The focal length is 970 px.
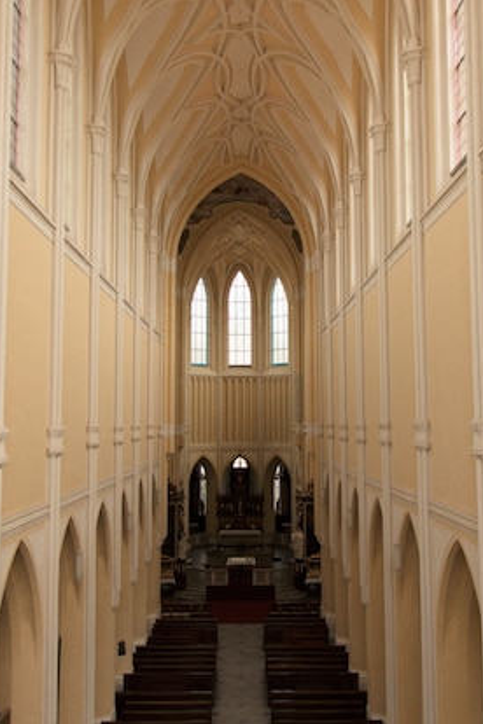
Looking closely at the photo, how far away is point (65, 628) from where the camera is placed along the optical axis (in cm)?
1706

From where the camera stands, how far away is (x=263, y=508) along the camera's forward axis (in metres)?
48.2

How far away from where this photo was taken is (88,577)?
677 inches

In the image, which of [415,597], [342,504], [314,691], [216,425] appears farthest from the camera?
[216,425]

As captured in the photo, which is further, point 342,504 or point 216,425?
point 216,425

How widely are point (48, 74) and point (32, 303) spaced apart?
3913 mm

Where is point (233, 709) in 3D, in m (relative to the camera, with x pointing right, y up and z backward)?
(-0.19, -8.26, -23.50)

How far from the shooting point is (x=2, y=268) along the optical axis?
11251 millimetres

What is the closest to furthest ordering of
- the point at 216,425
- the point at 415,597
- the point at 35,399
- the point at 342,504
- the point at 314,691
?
the point at 35,399, the point at 415,597, the point at 314,691, the point at 342,504, the point at 216,425

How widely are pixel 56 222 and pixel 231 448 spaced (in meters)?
35.0

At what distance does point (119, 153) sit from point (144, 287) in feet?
21.3

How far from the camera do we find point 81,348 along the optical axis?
57.0 feet

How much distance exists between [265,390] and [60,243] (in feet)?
114

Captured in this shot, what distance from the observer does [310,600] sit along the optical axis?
36.5 meters

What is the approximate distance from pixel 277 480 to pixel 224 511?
3975mm

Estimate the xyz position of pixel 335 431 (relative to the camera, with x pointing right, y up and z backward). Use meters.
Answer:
(2.66, -1.96, -27.76)

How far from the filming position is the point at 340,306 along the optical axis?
26.0 m

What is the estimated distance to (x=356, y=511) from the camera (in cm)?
2389

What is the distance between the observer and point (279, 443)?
1923 inches

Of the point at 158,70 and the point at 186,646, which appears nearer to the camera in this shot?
the point at 158,70

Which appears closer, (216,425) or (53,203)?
(53,203)

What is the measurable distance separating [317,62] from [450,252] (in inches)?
466

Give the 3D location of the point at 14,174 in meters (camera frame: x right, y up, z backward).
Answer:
(-2.84, 2.36, -12.08)
